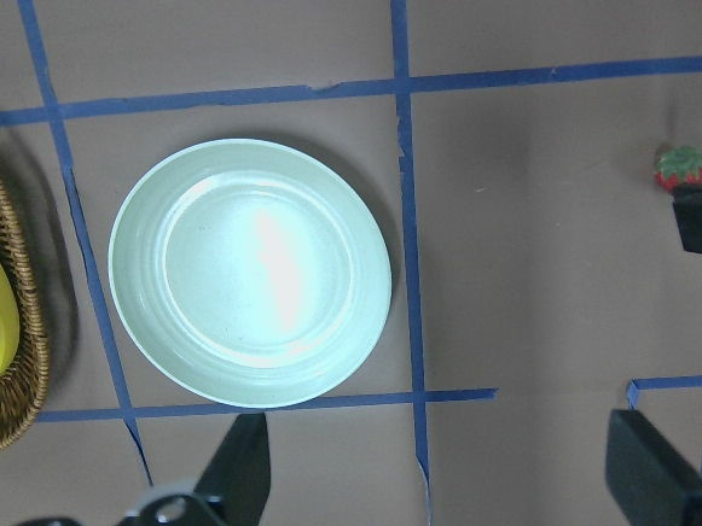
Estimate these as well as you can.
Question: With depth held fixed, what translation aligns the gripper with the strawberry, in inches?
Answer: Right by 6.7 inches and up by 2.9 inches.

Question: Checking: how far is the plate located at column 250, row 278 from my camera right now, in inches?
Answer: 16.3 inches.

Question: Is the gripper more to the left than the plate located at column 250, row 278 is? True or false?
Answer: False.

Question: By how much should the gripper move forward to bring its tips level with the strawberry, in inches?
Answer: 9.1 inches.

